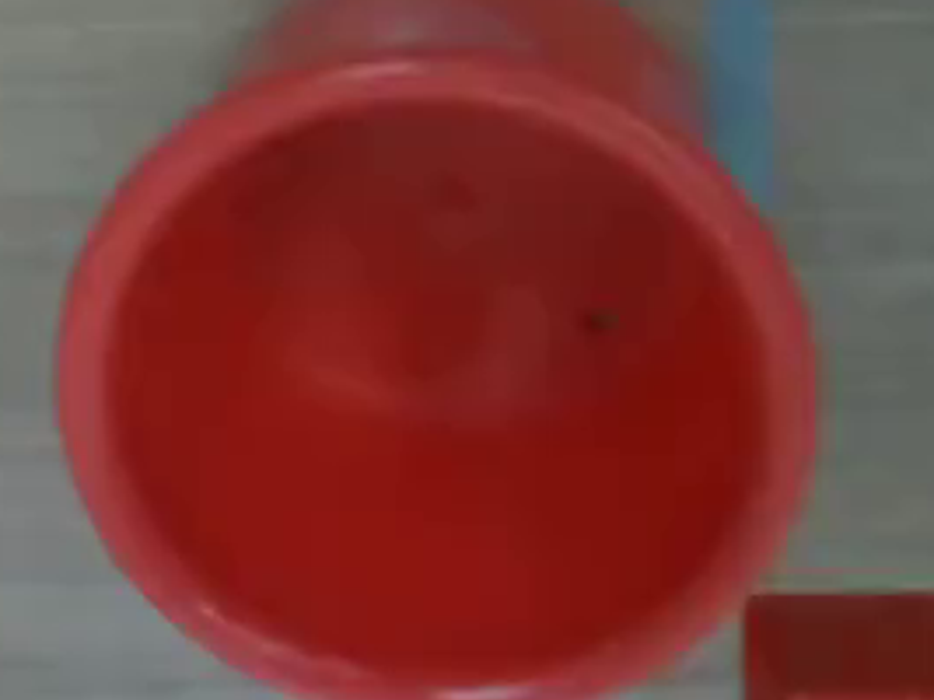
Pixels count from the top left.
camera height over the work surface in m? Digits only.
0.310
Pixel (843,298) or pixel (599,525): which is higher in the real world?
pixel (599,525)
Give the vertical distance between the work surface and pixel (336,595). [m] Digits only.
0.061
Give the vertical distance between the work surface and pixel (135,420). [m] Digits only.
0.067
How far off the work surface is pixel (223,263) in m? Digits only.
0.024
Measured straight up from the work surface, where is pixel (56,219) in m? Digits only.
0.000
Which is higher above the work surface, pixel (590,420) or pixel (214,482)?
pixel (214,482)
